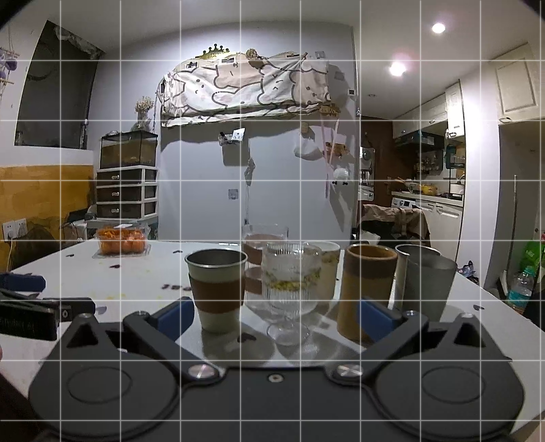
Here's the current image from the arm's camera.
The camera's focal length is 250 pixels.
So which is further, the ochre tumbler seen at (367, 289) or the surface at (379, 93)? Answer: the surface at (379, 93)
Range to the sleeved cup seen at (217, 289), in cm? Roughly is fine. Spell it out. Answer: thirty-one centimetres
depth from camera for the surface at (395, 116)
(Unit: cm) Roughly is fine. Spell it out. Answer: three hundred centimetres
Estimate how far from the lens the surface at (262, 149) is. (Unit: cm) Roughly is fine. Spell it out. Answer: one hundred thirty-three centimetres
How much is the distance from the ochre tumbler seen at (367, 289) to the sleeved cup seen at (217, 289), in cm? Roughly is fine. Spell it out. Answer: nineteen centimetres
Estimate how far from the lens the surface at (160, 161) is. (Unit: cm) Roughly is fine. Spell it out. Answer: one hundred thirty-six centimetres
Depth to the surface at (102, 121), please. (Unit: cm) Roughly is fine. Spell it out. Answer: one hundred thirty-one centimetres
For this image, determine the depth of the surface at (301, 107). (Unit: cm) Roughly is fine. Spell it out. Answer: one hundred twenty-four centimetres
